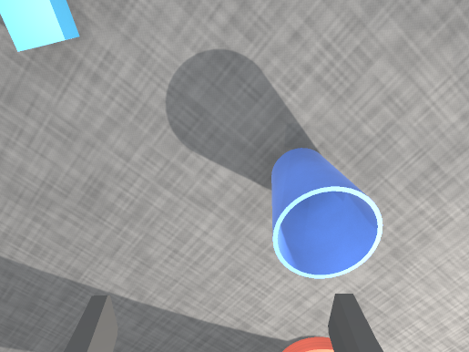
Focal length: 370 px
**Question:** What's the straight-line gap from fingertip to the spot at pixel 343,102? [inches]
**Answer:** 9.0 inches.

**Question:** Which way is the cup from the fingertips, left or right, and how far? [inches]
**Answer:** Right: 3.1 inches.

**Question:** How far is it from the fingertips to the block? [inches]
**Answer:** 8.9 inches.

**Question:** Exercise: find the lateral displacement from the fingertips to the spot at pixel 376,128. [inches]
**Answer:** Right: 4.9 inches.

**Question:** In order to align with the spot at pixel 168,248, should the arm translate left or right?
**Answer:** Left.

